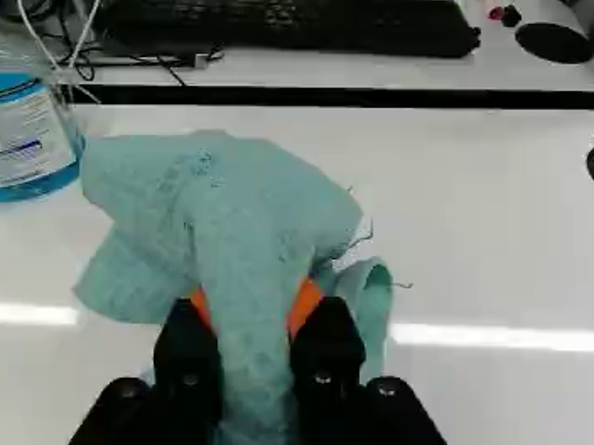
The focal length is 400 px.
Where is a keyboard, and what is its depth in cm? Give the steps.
Location: (154, 16)
Opposite edges: (98, 14), (466, 23)
Size in pixels = sqrt((466 - 98)**2 + (23 - 14)**2) = 368 px
Actual size ~ 43.8 cm
Distance = focal length * actual size / size in pixels = 400 * 43.8 / 368 = 47.6 cm
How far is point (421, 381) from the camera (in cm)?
26.8
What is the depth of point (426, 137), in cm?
40.8
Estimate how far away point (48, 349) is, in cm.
28.2
